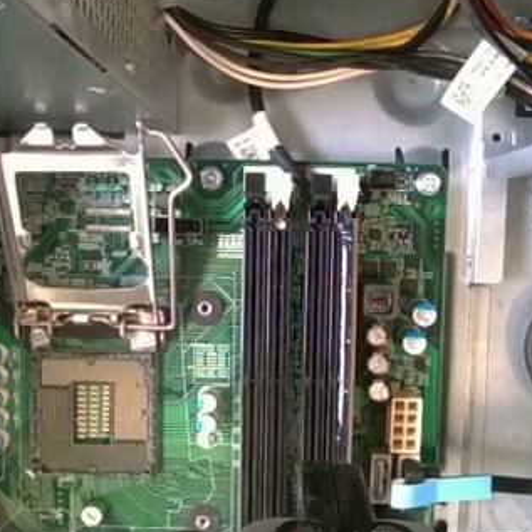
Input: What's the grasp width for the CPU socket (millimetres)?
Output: 41 mm
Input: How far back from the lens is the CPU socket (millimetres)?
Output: 226 mm
